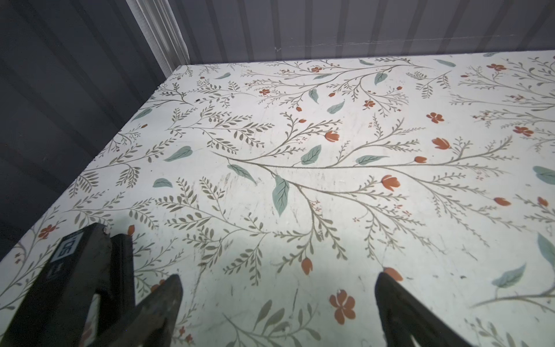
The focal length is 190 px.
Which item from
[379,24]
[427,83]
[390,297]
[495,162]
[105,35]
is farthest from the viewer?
[379,24]

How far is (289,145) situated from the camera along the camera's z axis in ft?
0.708

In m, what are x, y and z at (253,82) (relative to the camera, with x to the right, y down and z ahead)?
(-0.038, -0.133, 0.305)

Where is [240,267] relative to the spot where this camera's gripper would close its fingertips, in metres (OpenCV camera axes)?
(-0.027, 0.015, 0.051)

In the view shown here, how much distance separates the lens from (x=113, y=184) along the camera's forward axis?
0.209 m

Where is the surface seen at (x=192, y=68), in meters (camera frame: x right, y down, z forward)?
(-0.157, -0.181, 0.359)

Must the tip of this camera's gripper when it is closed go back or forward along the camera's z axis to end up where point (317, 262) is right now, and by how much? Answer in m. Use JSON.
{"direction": "forward", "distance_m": 0.048}

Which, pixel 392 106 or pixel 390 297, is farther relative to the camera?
pixel 392 106

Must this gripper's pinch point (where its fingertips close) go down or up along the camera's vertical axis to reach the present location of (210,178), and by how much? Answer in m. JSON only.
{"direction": "up", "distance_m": 0.046}

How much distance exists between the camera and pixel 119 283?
14.0cm

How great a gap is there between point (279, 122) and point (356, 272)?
17.0 cm

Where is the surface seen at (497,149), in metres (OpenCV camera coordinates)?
(0.207, -0.021, 0.183)

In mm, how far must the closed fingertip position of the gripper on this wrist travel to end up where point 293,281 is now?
48

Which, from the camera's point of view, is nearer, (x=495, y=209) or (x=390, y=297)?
(x=390, y=297)

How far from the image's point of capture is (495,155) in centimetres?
18.0

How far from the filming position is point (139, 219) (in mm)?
179

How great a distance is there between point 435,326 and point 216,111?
276 millimetres

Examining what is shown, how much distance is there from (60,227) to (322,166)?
255mm

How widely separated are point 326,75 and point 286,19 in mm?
134

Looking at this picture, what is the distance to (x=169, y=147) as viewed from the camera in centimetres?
23.5

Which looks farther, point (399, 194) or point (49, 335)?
point (399, 194)

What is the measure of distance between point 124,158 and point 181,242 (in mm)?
143

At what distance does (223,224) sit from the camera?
6.59 inches

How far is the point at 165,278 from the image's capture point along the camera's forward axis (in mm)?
147

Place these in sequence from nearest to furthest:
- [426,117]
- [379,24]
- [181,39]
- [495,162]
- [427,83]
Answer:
[495,162], [426,117], [427,83], [379,24], [181,39]

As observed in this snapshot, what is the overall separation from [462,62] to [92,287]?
45.7 centimetres

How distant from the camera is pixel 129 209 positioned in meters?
0.187
